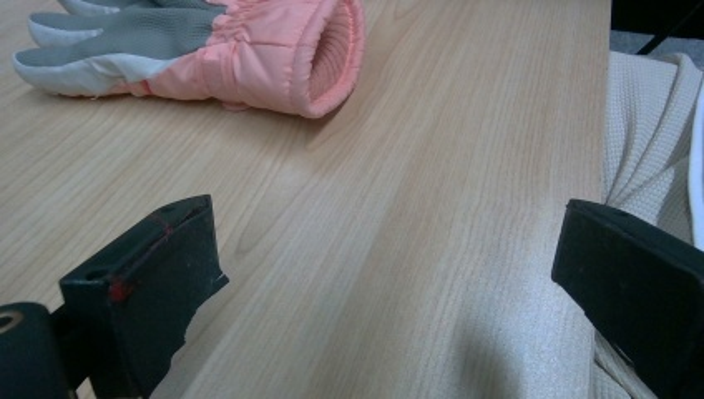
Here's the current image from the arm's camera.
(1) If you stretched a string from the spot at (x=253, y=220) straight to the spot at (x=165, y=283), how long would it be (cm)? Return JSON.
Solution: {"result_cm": 8.2}
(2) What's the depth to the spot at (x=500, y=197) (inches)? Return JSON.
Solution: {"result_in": 5.9}
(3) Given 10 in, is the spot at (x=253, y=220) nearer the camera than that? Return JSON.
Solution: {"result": true}
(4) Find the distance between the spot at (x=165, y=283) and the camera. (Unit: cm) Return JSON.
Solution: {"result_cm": 7.0}
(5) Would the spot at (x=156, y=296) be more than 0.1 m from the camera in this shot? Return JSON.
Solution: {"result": false}
